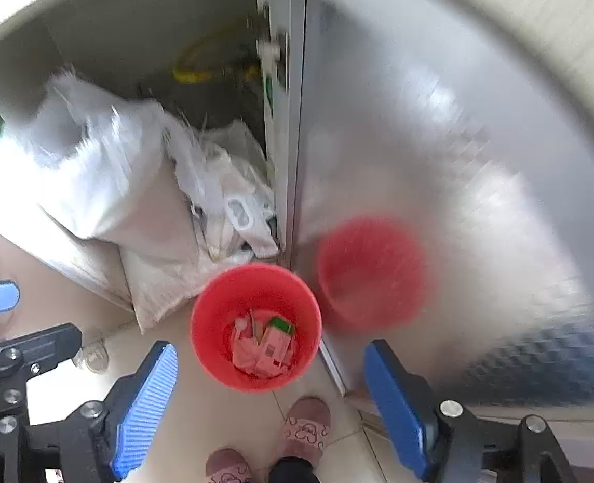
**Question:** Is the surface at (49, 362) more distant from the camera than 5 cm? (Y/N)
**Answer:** Y

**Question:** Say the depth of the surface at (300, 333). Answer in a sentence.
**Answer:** That's 65.2 cm.

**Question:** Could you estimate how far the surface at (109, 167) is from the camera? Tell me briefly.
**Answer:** Depth: 32.3 cm.

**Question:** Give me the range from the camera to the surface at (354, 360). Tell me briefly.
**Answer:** Close to 48.1 cm.

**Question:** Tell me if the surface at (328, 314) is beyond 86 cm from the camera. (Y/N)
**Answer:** N

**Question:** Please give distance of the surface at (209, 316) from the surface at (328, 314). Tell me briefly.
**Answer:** ~22.2 cm

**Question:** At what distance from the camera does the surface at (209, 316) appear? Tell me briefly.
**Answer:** 56.4 cm from the camera.

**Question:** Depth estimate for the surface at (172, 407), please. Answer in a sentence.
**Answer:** Its depth is about 63.0 cm.

